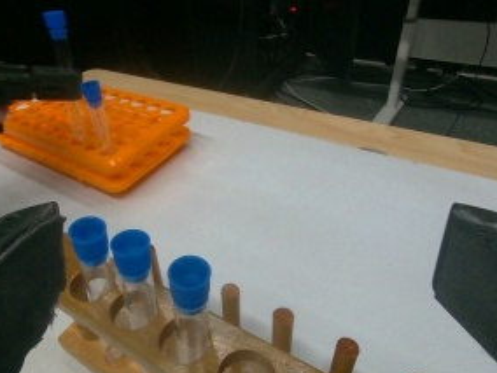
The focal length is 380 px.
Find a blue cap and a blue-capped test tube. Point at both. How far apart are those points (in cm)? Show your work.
Blue cap: pixel (189, 272), depth ≈ 14.7 cm
Blue-capped test tube: pixel (132, 242), depth ≈ 16.0 cm
Gap across the image ≈ 2.7 cm
Depth gap = 16.0 − 14.7 = 1.3 cm
Total distance = √(gap across the image² + depth gap²) = √(2.7² + 1.3²) = 3.0 cm
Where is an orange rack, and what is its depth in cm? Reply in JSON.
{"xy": [149, 130], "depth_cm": 38.9}
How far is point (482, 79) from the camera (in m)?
1.826
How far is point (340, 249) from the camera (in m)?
0.305
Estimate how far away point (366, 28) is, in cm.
200.8
